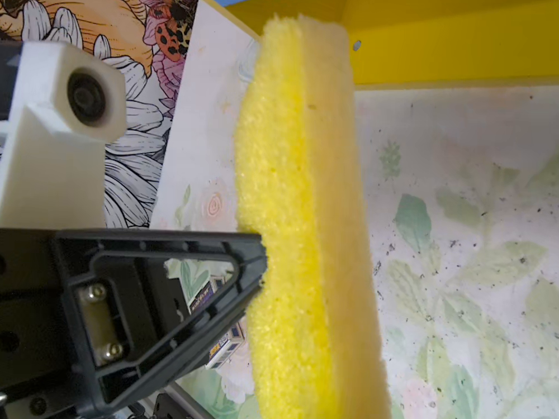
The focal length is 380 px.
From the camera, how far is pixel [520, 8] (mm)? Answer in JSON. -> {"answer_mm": 265}
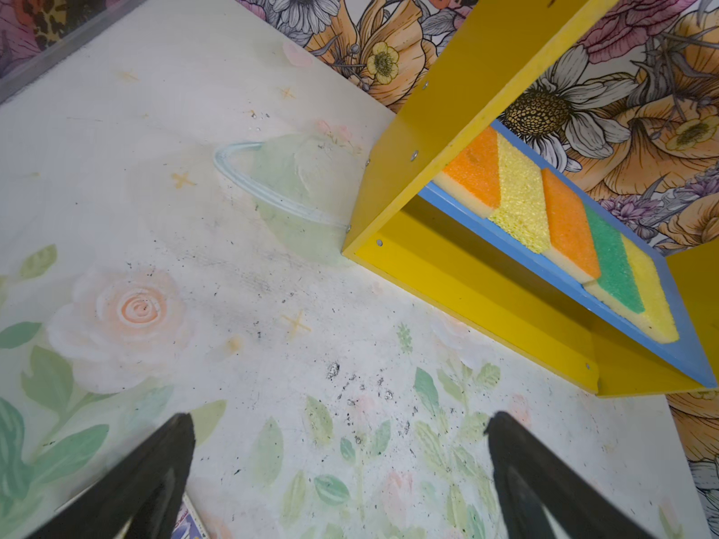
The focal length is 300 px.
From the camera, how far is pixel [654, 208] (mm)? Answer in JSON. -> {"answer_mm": 674}
